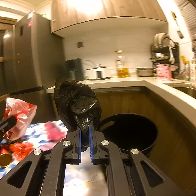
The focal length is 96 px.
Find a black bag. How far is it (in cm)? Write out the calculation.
Pixel: (76, 102)
Endpoints: (61, 119), (97, 97)
Apparent size = sqrt((97 - 61)**2 + (119 - 97)**2) = 42 px
Physical size ~ 5.4 cm
Depth = focal length * physical size / apparent size = 96 * 5.4 / 42 = 12.3 cm
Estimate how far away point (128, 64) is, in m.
1.165
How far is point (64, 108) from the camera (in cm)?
11.2
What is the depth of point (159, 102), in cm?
47.1
